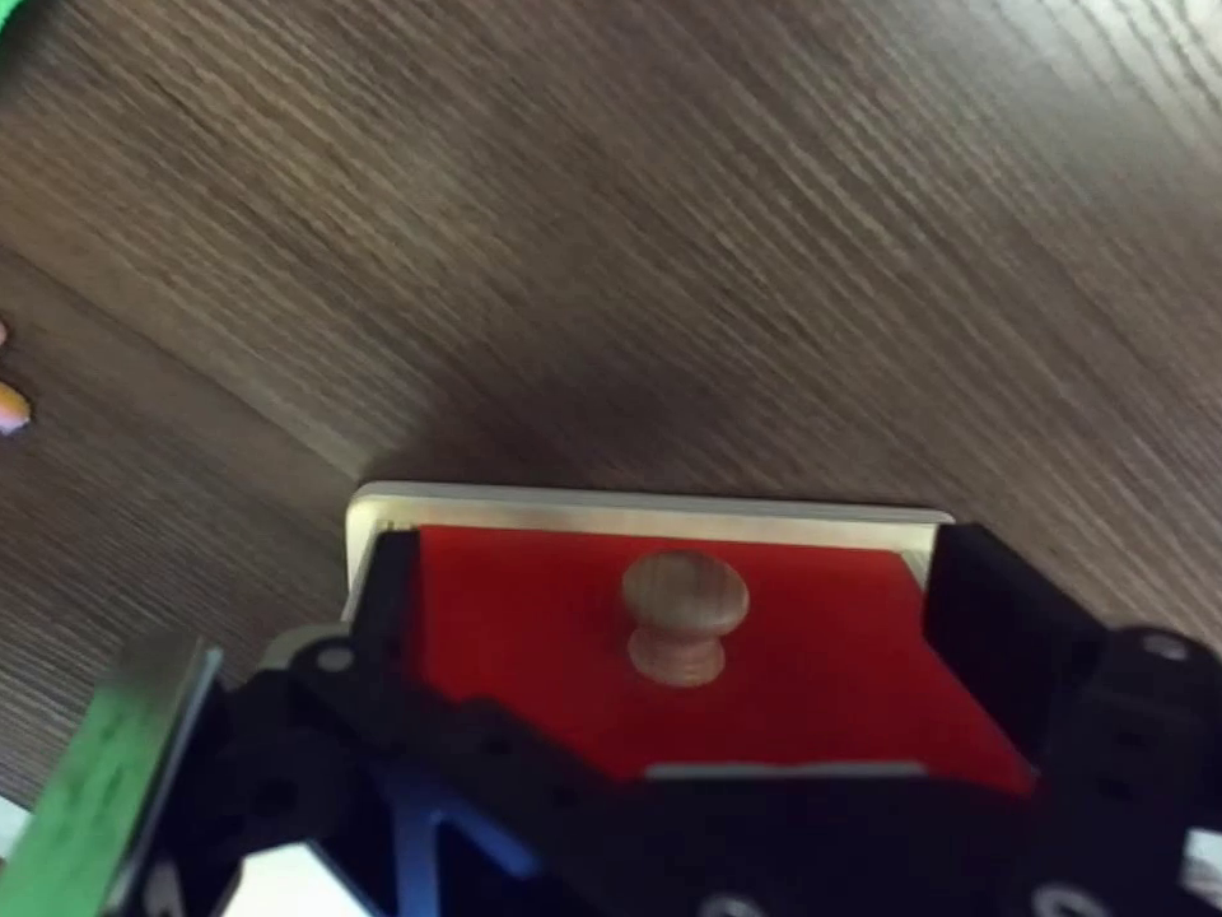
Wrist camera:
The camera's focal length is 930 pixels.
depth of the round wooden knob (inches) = 7
